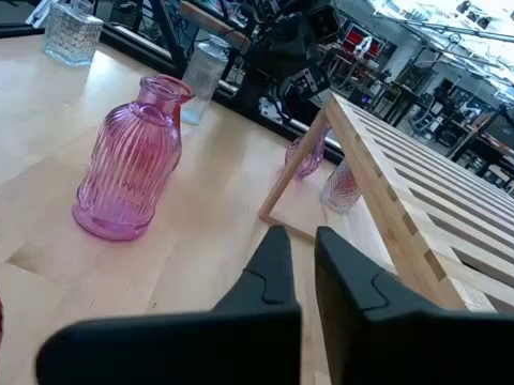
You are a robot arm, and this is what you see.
the ribbed pink vase seen at column 137, row 148 lateral position vs fingertips:
Left 107 millimeters.
the ribbed pink vase seen at column 137, row 148 camera range:
256 millimeters.
